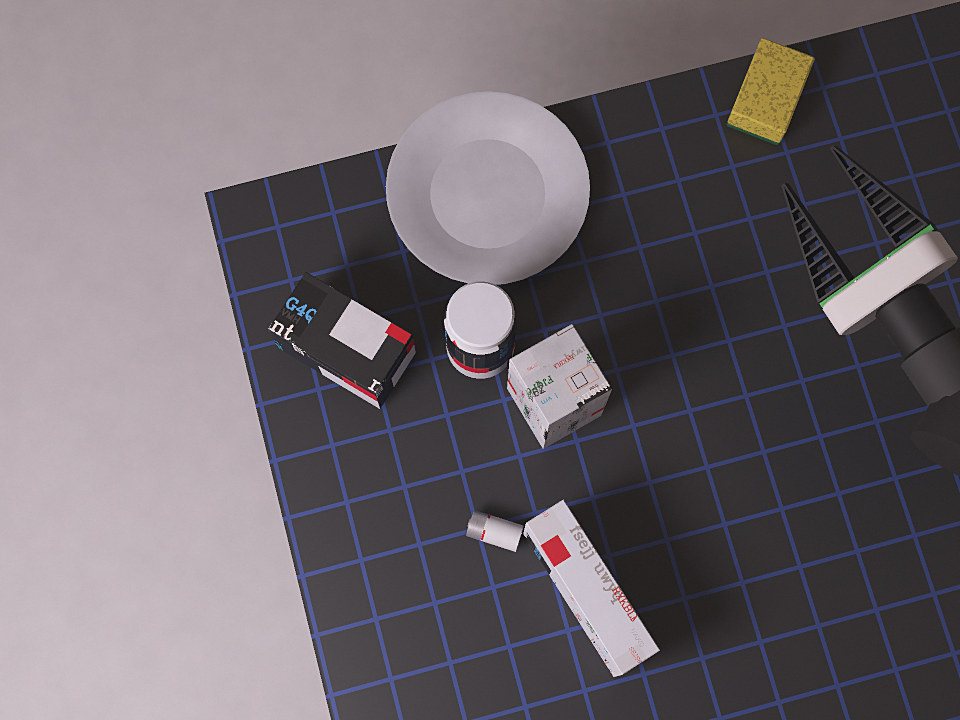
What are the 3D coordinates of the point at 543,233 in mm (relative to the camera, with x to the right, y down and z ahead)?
(63, -126, 1516)

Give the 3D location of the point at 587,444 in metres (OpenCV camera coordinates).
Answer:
(0.105, 0.082, 1.478)

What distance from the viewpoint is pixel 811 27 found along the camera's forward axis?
2330mm

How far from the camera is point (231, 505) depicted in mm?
2165

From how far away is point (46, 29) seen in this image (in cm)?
232.9

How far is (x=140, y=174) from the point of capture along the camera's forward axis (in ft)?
7.47

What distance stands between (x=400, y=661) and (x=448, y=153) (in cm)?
50.7

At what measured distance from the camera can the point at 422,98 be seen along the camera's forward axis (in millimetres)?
2304

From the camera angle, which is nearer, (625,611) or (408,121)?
(625,611)

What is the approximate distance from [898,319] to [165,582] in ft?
4.02

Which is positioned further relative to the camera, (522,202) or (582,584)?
(522,202)

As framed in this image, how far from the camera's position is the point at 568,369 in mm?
1362

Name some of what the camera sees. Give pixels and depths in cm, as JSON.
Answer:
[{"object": "jar", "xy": [480, 329], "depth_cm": 137.0}, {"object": "sponge", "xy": [770, 91], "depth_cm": 152.1}]

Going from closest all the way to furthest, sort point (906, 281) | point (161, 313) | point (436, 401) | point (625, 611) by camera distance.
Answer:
point (906, 281)
point (625, 611)
point (436, 401)
point (161, 313)

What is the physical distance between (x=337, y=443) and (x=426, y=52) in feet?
3.31

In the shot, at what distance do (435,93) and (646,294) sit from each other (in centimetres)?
89.4

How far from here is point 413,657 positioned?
143.2 cm

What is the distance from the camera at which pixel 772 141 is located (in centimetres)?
154.2
